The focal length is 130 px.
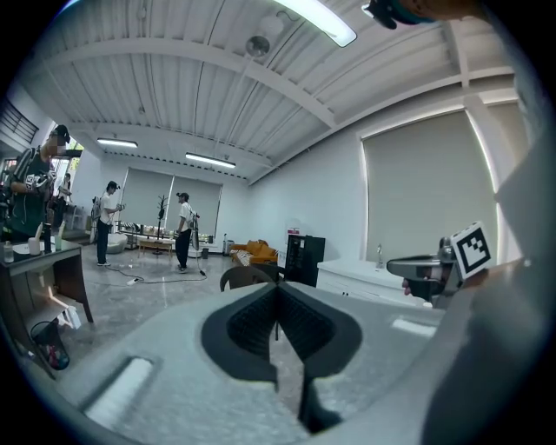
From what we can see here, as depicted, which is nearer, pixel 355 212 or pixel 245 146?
pixel 355 212

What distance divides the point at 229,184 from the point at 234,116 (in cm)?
274.0

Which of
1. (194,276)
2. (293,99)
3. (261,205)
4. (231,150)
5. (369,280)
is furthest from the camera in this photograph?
(261,205)

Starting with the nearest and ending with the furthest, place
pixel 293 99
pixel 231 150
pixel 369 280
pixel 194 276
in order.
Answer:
pixel 369 280, pixel 293 99, pixel 194 276, pixel 231 150

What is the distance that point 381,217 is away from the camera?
53.04 inches

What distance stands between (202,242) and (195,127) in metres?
3.366

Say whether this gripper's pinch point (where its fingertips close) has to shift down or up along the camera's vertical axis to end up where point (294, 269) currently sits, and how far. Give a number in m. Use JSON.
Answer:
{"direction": "down", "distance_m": 0.642}

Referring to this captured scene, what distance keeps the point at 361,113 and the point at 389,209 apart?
4.267 feet

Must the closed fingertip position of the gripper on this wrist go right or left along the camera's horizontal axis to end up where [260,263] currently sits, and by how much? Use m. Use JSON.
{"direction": "left", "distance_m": 0.221}

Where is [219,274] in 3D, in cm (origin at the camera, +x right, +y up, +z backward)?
(-125.9, -119.2, -259.0)

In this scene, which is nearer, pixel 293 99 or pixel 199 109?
pixel 293 99

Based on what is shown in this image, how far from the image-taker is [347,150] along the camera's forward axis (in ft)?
5.490

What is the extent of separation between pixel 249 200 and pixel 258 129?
2.797 meters

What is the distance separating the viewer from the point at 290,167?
2886 millimetres

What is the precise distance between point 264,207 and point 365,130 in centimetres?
295.3

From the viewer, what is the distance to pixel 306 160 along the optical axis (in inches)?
96.69

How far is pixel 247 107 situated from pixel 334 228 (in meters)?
2.244

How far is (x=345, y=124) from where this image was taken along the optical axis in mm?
1548

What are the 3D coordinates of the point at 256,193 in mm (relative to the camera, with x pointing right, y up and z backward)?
(-707, 890, -4392)

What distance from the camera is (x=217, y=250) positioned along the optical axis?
165.54 inches

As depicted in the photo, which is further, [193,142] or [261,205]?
[261,205]

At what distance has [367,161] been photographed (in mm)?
1543

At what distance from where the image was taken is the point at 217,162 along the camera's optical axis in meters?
2.736

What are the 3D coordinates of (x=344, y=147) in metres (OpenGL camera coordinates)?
(1.017, 1.096, -1.719)

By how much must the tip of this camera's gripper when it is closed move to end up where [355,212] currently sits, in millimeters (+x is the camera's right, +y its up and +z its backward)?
(978, 140, -1398)

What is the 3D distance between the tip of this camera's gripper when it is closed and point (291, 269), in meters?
1.795

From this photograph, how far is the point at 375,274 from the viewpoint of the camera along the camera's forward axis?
92.4cm
